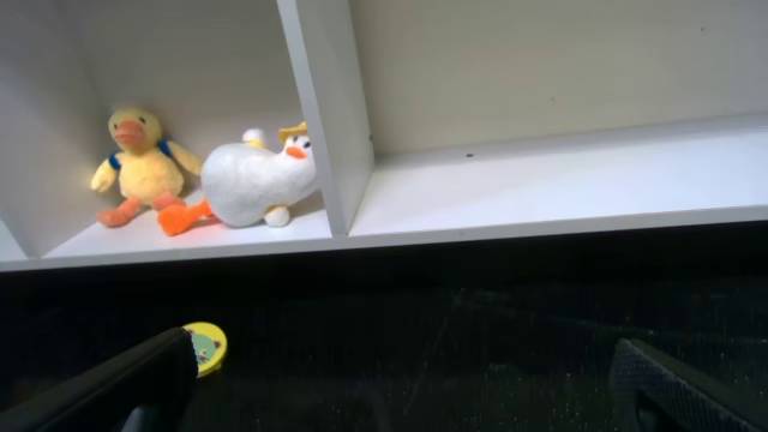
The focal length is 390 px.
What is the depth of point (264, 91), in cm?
44.4
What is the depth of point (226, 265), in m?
0.483
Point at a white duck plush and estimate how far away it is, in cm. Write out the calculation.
Location: (257, 180)
Opposite edges: (230, 144), (241, 225)
Size in the image = sqrt((241 - 230)**2 + (225 - 144)**2) = 82 px
Physical size ~ 7.4 cm
Depth = focal length * physical size / size in the image = 390 * 7.4 / 82 = 35.2 cm
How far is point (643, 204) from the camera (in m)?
0.297
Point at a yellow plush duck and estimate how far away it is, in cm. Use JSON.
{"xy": [145, 166], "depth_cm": 42.6}
